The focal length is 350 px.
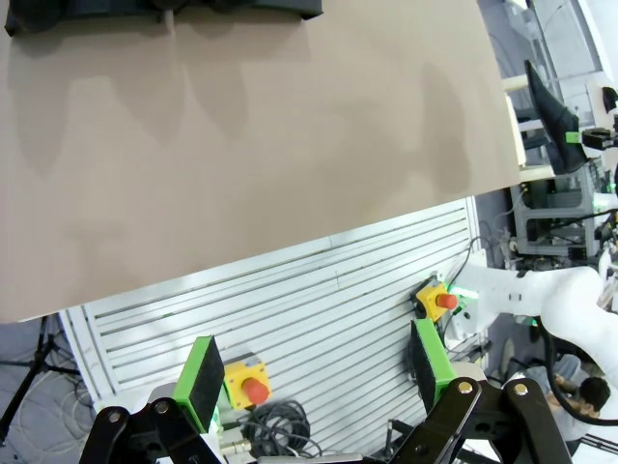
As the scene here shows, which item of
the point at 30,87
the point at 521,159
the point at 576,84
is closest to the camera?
the point at 30,87

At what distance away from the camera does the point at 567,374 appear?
2020 millimetres

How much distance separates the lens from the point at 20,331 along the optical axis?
3.093 ft

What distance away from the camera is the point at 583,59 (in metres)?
2.476

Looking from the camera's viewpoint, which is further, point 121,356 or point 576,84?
point 576,84

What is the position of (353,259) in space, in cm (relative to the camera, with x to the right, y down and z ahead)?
(8.8, 4.7, 74.6)

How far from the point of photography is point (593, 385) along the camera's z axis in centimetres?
169.9

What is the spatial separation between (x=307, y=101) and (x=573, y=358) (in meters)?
2.807

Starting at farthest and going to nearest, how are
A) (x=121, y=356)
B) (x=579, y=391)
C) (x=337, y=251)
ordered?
(x=579, y=391) > (x=337, y=251) > (x=121, y=356)

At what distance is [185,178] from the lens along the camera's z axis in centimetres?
43.4

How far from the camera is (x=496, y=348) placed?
2415 millimetres

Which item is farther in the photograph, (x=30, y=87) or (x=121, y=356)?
(x=121, y=356)

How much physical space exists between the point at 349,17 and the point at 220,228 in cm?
45.3

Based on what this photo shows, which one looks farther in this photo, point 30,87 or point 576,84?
point 576,84

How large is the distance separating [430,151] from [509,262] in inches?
89.15

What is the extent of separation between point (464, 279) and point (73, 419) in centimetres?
147.4

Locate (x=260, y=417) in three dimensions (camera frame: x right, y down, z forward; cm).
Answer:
(-10.3, 35.0, 61.9)

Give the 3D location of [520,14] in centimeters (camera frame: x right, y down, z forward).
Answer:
(235.0, -251.2, 286.7)

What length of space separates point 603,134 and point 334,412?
33.45 inches

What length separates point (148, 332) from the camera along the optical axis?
53.5cm

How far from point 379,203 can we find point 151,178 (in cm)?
37.5

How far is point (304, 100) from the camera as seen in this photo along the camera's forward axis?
0.521 meters

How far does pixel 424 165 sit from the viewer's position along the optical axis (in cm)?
66.1
